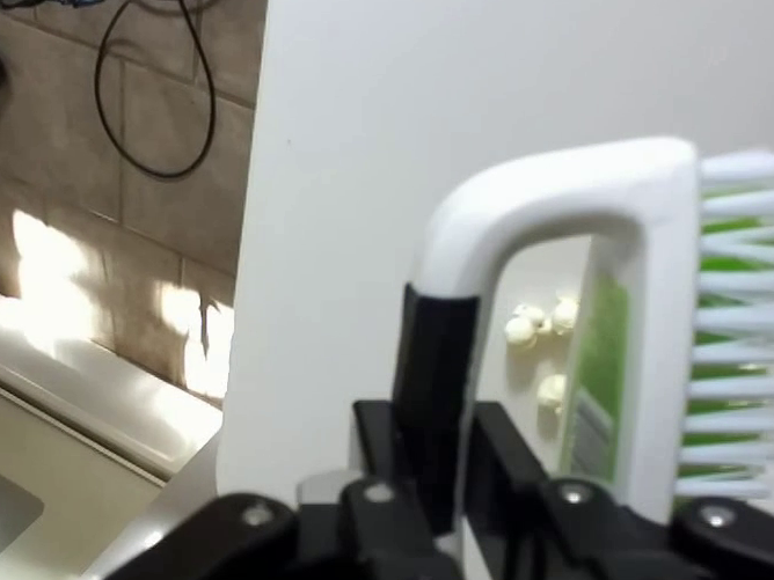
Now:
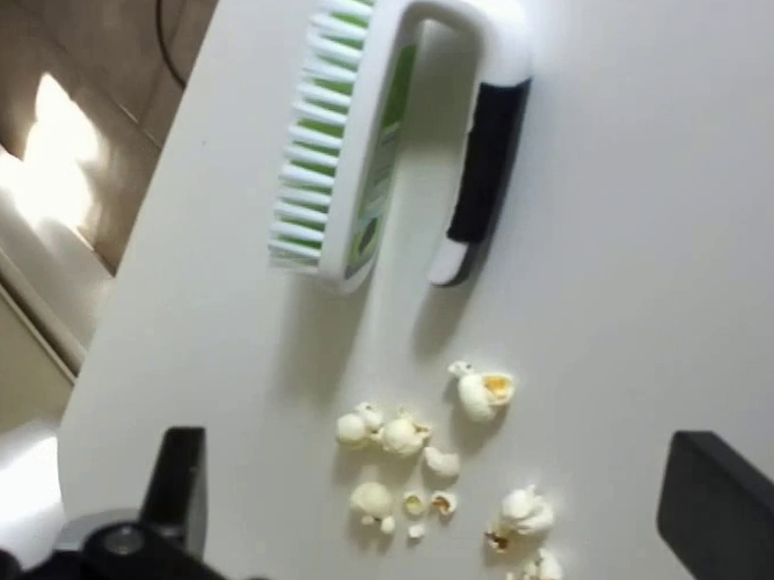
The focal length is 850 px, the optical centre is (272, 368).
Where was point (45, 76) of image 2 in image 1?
[16, 213]
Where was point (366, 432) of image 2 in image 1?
[540, 328]
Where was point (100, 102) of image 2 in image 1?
[74, 217]
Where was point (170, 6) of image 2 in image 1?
[111, 106]
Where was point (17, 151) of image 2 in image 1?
[12, 290]
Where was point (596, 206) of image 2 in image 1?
[690, 40]
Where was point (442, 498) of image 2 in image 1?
hidden
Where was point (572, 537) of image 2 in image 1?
hidden
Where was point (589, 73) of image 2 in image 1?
out of view
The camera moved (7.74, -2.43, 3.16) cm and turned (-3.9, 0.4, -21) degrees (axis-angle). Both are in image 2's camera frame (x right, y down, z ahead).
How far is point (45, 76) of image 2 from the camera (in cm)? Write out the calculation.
In image 1: (16, 213)
Lens distortion: small
Corrected for the turn = (16, 213) rotated by (3.9, -0.4, 21) degrees = (90, 68)
Shift in x = 90 - 45 = 45 px
Pixels from centre = 90 - 272 = -182 px
Depth = (focal length * move right - pixels from centre * move ahead) / shift = (850 * 7.74 - (-182) * 3.16) / 45 = (6579 - (-575.12)) / 45 = 7154.12 / 45 = 159.0 cm
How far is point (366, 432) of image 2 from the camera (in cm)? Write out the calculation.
In image 1: (540, 328)
Lens distortion: small
Corrected for the turn = (540, 328) rotated by (3.9, -0.4, 21) degrees = (541, 369)
Shift in x = 541 - 366 = 175 px
Pixels from centre = 541 - 272 = 269 px
Depth = (focal length * move right - pixels from centre * move ahead) / shift = (850 * 7.74 - 269 * 3.16) / 175 = (6579 - 850.04) / 175 = 5728.96 / 175 = 32.7 cm
